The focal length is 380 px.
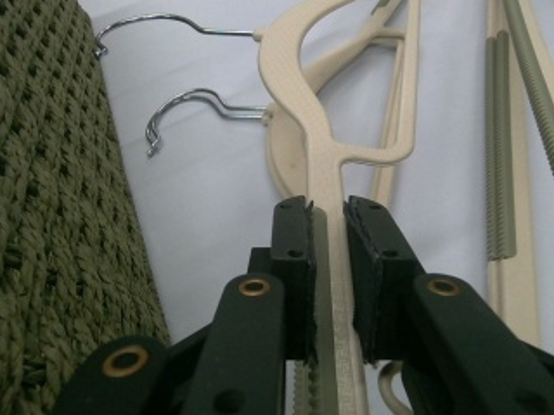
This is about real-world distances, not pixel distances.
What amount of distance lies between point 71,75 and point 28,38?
0.041m

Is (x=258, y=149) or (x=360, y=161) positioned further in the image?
(x=258, y=149)

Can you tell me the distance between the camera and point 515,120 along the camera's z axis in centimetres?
17.9

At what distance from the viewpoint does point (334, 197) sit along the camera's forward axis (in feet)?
0.330

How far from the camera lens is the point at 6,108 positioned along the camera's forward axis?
124 mm

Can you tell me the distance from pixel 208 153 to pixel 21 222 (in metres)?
0.128

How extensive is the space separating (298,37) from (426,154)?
86mm

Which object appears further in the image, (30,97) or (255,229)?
(255,229)

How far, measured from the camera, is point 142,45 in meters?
0.302

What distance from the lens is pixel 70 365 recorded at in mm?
91

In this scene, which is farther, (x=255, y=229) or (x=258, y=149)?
(x=258, y=149)

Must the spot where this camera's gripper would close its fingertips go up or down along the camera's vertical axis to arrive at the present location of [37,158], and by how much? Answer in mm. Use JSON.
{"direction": "up", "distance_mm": 24}

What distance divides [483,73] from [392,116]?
0.210 feet

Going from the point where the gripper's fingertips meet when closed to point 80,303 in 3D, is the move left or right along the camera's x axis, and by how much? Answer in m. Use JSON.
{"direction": "left", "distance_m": 0.071}

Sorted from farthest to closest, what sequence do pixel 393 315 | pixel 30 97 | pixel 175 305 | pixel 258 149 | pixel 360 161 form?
pixel 258 149 > pixel 175 305 > pixel 30 97 > pixel 360 161 > pixel 393 315

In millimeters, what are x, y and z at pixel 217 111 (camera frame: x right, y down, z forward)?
(-38, -61, 240)

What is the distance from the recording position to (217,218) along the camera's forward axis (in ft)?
0.638

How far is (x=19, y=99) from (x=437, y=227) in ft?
0.567

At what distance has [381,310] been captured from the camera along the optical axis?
0.070 meters

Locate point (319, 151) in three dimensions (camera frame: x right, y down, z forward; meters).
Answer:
(0.013, -0.017, 0.114)

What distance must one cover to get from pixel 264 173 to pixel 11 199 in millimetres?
121

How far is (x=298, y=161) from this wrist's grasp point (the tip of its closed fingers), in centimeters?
8.8

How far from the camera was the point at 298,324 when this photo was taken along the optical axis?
0.076m

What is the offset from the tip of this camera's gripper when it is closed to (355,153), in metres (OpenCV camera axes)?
(0.011, -0.025, 0.004)

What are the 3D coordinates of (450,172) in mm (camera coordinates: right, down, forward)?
(85, -17, 181)

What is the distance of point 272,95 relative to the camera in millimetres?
140

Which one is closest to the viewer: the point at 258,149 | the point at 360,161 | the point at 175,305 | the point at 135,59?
the point at 360,161
